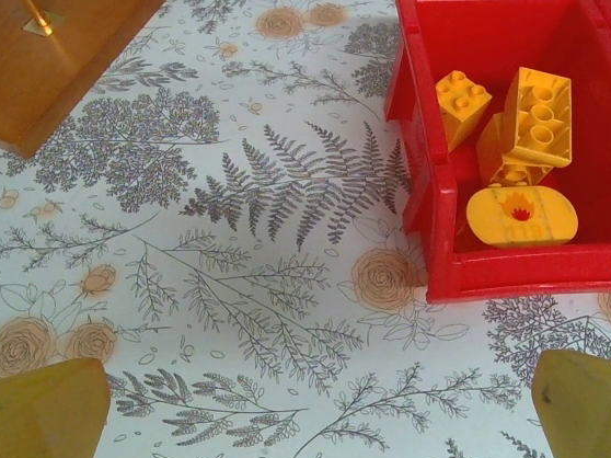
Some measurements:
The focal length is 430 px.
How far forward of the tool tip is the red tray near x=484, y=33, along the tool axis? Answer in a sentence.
In the pointing direction, the distance still to close between the jaws and the red tray near x=484, y=33 is 23.3 centimetres.
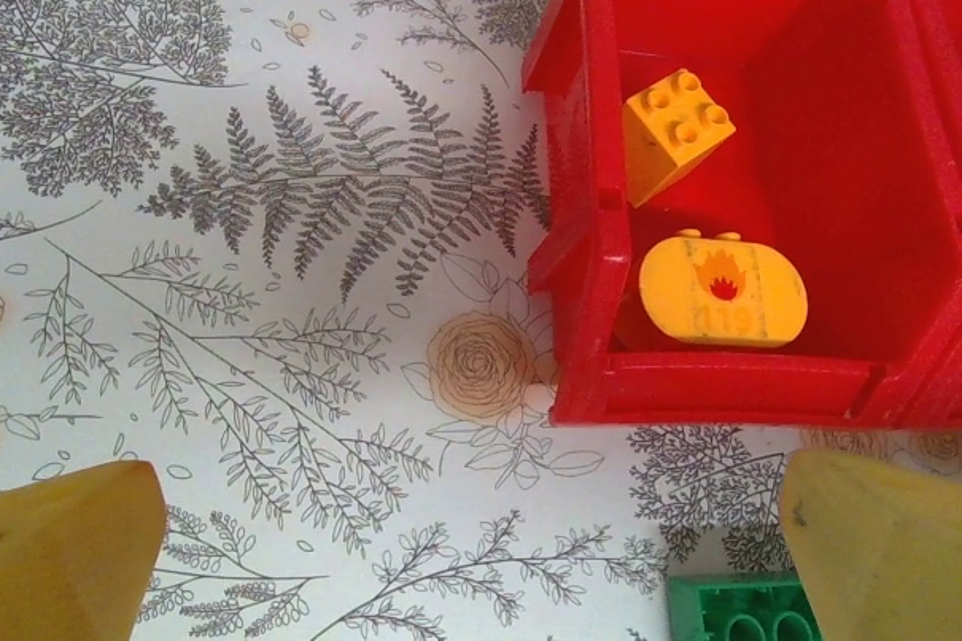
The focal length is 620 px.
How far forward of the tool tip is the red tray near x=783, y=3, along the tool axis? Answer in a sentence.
In the pointing direction, the distance still to close between the jaws and the red tray near x=783, y=3 is 20.1 centimetres.
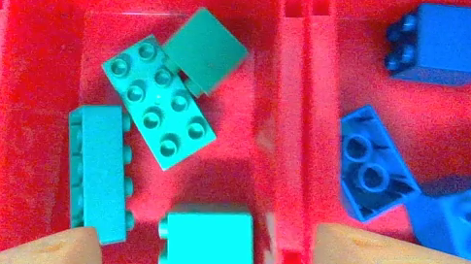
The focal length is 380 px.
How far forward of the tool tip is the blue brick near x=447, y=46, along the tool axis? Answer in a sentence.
In the pointing direction, the distance still to close between the jaws and the blue brick near x=447, y=46 is 10.2 centimetres.
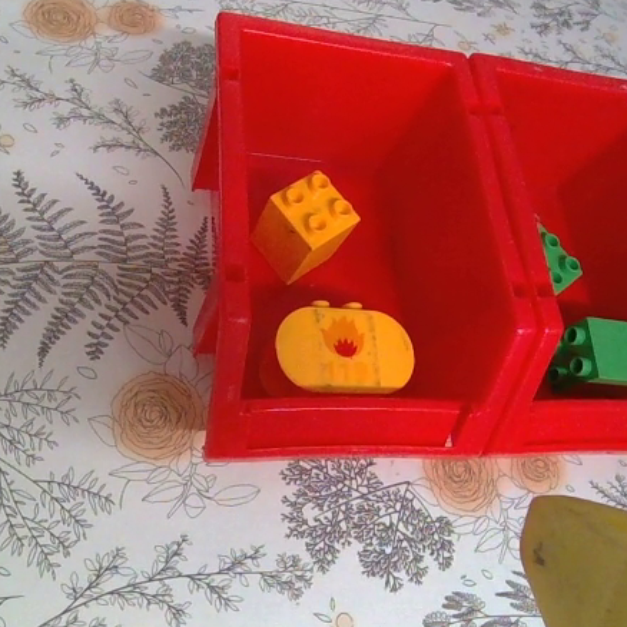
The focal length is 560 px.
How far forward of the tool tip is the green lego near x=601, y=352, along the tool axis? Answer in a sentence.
In the pointing direction, the distance still to close between the jaws and the green lego near x=601, y=352 is 16.5 centimetres.
